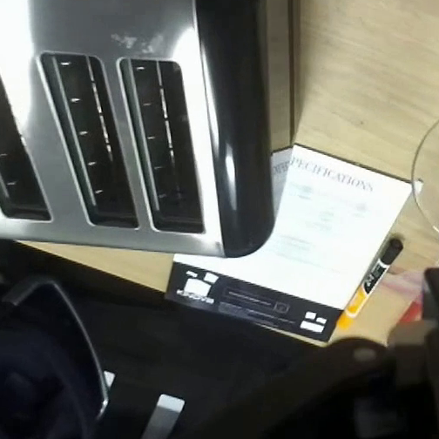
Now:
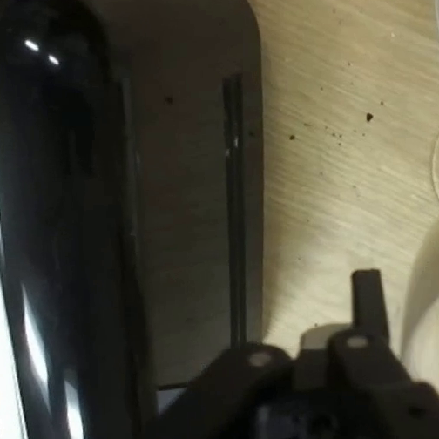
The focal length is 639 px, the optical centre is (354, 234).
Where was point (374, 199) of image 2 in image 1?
[374, 26]
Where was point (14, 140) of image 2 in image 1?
[217, 37]
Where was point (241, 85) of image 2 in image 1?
out of view
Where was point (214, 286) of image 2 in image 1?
[285, 95]
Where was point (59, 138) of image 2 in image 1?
[237, 33]
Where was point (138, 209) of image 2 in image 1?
[266, 63]
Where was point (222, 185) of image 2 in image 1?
[286, 31]
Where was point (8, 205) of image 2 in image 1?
[214, 70]
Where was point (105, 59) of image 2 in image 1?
out of view
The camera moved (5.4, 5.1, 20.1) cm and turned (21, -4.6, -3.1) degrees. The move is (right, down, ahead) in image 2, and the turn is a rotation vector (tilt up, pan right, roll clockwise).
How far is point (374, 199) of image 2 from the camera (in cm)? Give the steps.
Match in image 1: (374, 26)
Lens distortion: small
With the camera's turn undone = (374, 26) rotated by (-21, 4.6, 3.1) degrees = (429, 269)
Parallax in y = 269 - 199 = 70 px
Pixels from centre = 269 - 234 = 35 px
Depth = (focal length * move down - pixels from centre * move ahead) / parallax = (639 * 5.1 - 35 * 20.1) / 70 = (3258.9 - 703.5) / 70 = 2555.4 / 70 = 36.5 cm
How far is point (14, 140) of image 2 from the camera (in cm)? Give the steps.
Match in image 1: (217, 37)
Lens distortion: small
With the camera's turn undone = (217, 37) rotated by (-21, 4.6, 3.1) degrees = (279, 273)
Parallax in x = 279 - 14 = 265 px
Pixels from centre = 279 - 354 = -75 px
Depth = (focal length * move right - pixels from centre * move ahead) / parallax = (639 * 5.4 - (-75) * 20.1) / 265 = (3450.6 - (-1507.5)) / 265 = 4958.1 / 265 = 18.7 cm
